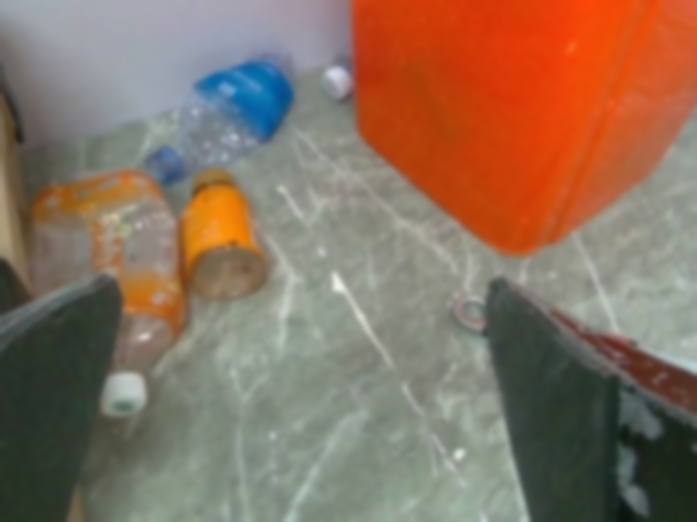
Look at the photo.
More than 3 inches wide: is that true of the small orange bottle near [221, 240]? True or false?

False

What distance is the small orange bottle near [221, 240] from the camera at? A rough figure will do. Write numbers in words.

Nineteen inches

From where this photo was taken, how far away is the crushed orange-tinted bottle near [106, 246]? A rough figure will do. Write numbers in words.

Nineteen inches

